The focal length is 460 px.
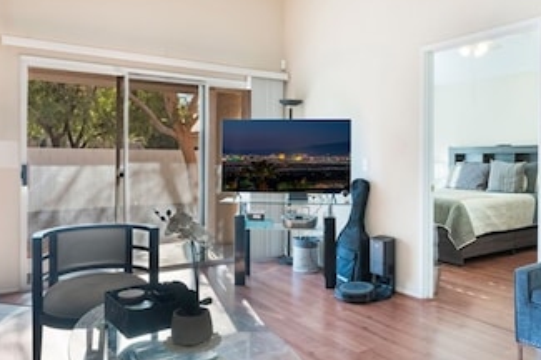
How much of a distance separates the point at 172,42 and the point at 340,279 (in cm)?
291

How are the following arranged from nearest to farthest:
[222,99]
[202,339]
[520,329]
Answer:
1. [202,339]
2. [520,329]
3. [222,99]

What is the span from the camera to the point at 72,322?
2273 millimetres

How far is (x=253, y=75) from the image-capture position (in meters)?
5.27

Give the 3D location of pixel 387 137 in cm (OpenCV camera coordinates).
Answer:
(108, -40, 425)

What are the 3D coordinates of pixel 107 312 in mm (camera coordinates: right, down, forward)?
(-665, 537, 1939)

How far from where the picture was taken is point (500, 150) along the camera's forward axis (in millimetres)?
6481

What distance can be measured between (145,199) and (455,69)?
5034 millimetres

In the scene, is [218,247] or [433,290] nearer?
[433,290]

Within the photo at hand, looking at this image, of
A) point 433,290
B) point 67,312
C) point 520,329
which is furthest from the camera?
point 433,290

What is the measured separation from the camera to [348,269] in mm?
4245

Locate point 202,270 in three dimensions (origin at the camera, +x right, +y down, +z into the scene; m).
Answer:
(-0.69, 0.92, 4.80)

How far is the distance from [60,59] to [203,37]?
4.90ft

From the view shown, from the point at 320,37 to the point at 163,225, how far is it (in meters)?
2.63

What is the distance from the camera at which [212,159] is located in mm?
5196

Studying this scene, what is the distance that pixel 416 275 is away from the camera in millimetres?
3980

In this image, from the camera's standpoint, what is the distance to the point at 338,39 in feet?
15.6

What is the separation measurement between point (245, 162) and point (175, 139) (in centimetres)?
91

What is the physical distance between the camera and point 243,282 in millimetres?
4345

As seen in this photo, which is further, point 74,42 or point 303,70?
point 303,70

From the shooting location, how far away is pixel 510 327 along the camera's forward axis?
3314 millimetres

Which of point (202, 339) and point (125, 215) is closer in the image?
point (202, 339)

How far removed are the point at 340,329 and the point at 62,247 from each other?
1899 millimetres
